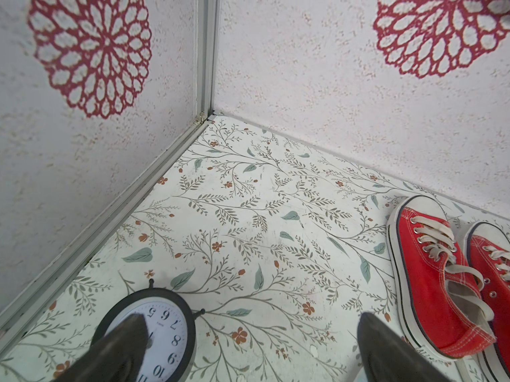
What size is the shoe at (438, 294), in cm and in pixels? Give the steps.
Actual span ≈ 21.8 cm
Edge pixels: (411, 197), (457, 358)
Span in pixels = √((457 − 411)² + (358 − 197)²) = 167 px
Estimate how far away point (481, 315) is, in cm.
23.5
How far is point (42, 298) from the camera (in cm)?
23.6
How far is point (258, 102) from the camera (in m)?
0.507
